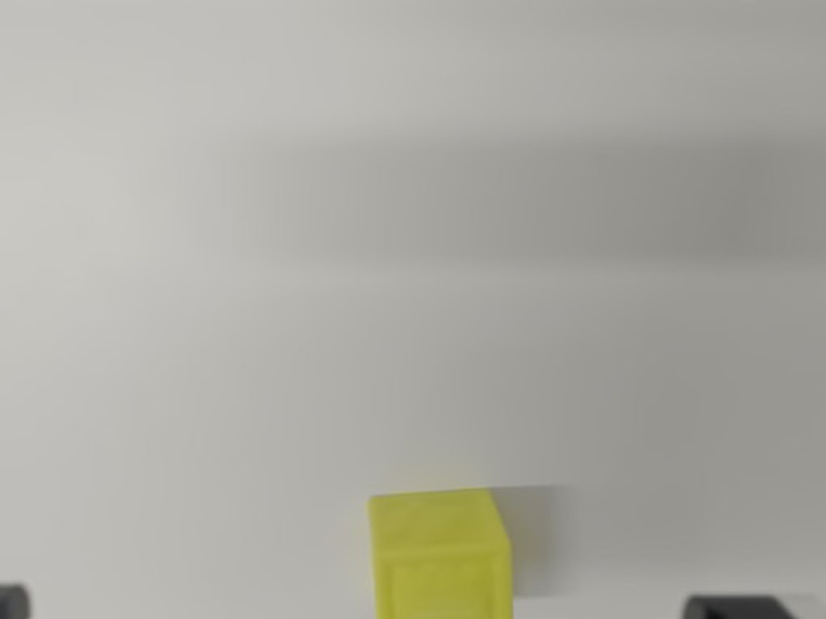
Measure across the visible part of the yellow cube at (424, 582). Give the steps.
Actual span ≈ 5.3 cm
Opposite edges: (375, 586), (510, 576)
Apparent span = √((510 - 375)² + (586 - 576)²) = 135 px
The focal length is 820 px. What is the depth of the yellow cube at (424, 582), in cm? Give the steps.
Distance = focal length · actual span / apparent span = 820 · 5.3 / 135 = 32.2 cm
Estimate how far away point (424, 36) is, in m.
0.313
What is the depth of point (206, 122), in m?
0.322
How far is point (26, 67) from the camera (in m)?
0.317
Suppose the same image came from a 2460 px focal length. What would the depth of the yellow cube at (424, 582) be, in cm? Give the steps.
Distance = focal length · actual span / apparent span = 2460 · 5.3 / 135 = 96.6 cm
